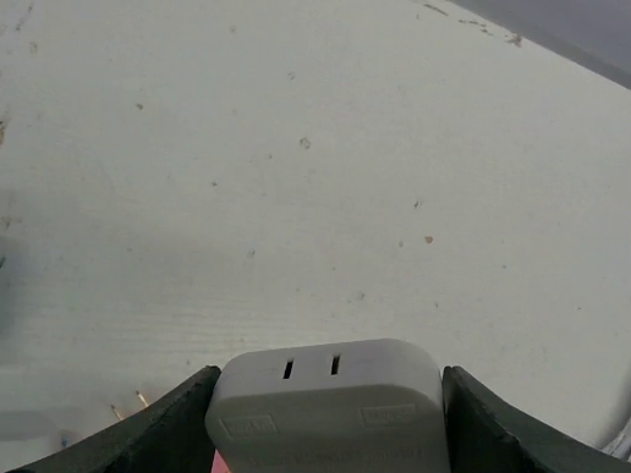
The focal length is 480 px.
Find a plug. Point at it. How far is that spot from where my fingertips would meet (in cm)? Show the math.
Where the fingertips would meet: at (336, 376), depth ≈ 14.8 cm
Plug: at (329, 421), depth ≈ 12.1 cm
Forward = object depth − fingertip depth = 12.1 − 14.8 = -2.7 cm
Right of the fingertips ≈ 0.0 cm
Down from the fingertips ≈ 0.7 cm
Total distance = √(forward² + right² + down²) = √((-2.7)² + 0.0² + 0.7²) = 2.8 cm
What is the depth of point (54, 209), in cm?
23.9
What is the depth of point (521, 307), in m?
0.37
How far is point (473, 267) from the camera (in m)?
0.36
